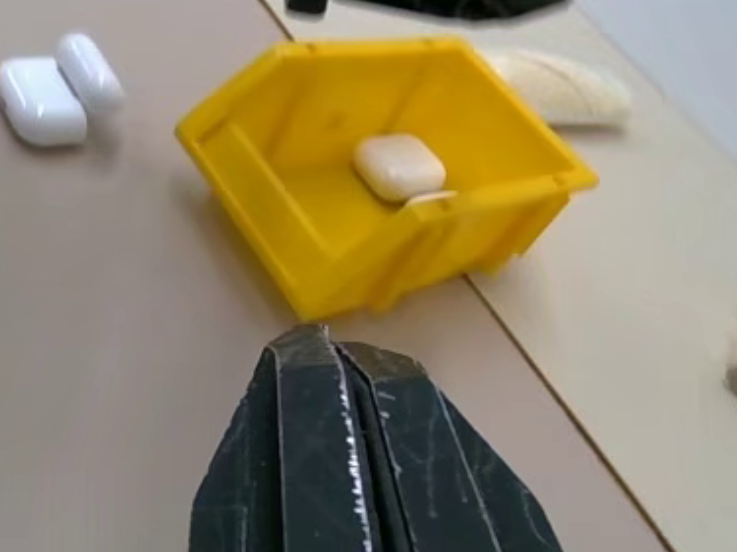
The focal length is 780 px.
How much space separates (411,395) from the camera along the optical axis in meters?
0.074

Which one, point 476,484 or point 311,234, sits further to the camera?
point 311,234

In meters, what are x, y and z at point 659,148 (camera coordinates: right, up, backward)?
(0.228, 0.101, -0.655)

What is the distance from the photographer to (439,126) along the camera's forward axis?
0.446m

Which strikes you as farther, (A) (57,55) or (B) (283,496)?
(A) (57,55)

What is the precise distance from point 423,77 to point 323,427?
385mm

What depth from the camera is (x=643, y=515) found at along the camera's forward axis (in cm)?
36.0

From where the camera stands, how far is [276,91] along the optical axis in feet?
1.170

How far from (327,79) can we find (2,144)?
0.497 ft

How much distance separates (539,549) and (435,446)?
12 mm

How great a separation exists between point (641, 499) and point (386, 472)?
335mm

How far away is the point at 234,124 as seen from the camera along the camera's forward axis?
1.137 feet

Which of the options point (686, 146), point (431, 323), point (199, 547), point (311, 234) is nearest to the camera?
point (199, 547)

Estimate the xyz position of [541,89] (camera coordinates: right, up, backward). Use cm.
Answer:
(11.6, 12.7, -55.6)

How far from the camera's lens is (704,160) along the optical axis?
67.9 cm

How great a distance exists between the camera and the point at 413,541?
60 mm

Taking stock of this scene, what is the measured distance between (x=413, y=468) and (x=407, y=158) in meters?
0.376

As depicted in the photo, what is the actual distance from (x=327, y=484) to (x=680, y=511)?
1.161 feet

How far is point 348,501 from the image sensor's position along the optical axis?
2.42 inches

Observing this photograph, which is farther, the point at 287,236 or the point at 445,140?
the point at 445,140

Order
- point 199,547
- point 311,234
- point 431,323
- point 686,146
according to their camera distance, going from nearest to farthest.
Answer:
point 199,547
point 311,234
point 431,323
point 686,146

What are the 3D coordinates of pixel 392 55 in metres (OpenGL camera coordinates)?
(0.011, 0.110, -0.400)

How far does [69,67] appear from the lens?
34.7cm
